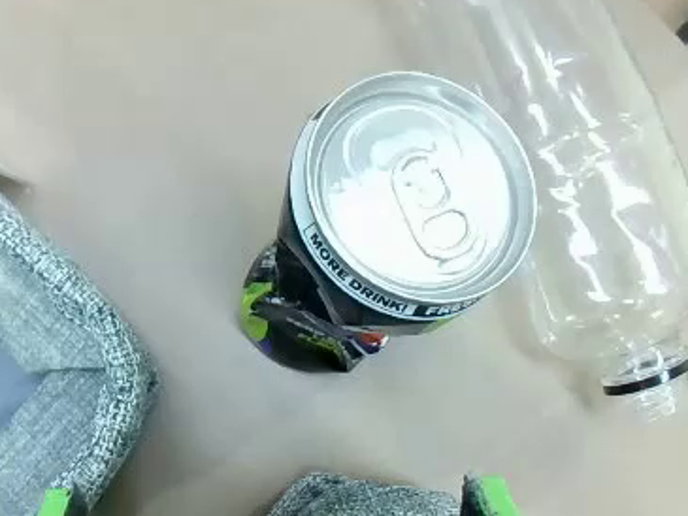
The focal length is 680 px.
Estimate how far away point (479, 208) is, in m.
0.144
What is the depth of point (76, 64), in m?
0.266
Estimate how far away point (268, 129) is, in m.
0.274
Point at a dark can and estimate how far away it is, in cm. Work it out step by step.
Pixel: (409, 213)
Opposite edges: (286, 192), (507, 274)
Size in the image = √((507 − 286)² + (274 − 192)²) = 236 px
Physical size ≈ 5.2 cm
Depth = focal length × physical size / size in the image = 680 × 5.2 / 236 = 15.0 cm
